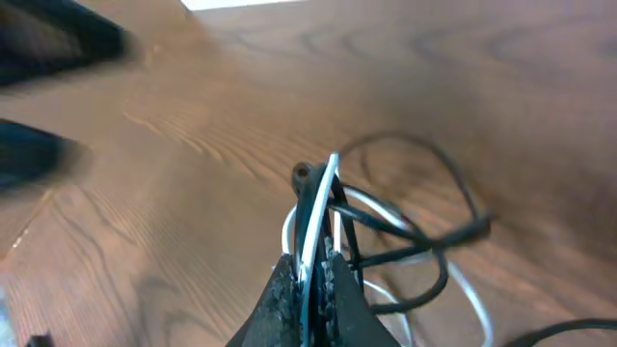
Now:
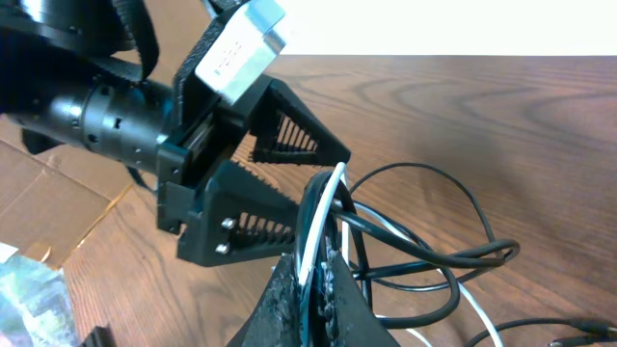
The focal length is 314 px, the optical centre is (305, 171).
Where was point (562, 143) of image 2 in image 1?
[528, 80]
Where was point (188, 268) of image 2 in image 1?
[129, 260]
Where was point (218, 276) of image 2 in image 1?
[161, 266]
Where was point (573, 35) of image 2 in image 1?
out of view
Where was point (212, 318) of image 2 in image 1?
[156, 315]
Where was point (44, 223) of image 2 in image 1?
out of view
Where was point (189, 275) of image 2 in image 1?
[131, 268]
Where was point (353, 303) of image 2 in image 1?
on the gripper
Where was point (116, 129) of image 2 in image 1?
out of view
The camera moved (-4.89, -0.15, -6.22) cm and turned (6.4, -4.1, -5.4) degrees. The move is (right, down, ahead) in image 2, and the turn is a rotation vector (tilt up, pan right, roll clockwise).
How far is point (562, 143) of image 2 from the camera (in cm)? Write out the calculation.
In image 1: (528, 80)
Lens distortion: small
With the camera's turn undone = (528, 80) rotated by (-6.4, 4.1, 5.4) degrees = (564, 136)
Disparity in y = 136 − 143 = -7 px, too small to triangulate
Depth by eye ≈ 36.0 cm
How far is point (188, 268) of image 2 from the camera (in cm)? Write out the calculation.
In image 1: (129, 260)
Lens distortion: small
With the camera's turn undone = (129, 260) rotated by (-6.4, 4.1, 5.4) degrees = (143, 279)
Disparity in x = 143 − 188 = -45 px
Pixels from centre = 143 − 305 = -162 px
Depth = (focal length × move right − pixels from centre × move ahead) / disparity = (314 × (-4.89) − (-162) × (-6.22)) / (-45) = (-1535.46 − 1007.64) / (-45) = -2543.1 / (-45) = 56.5 cm
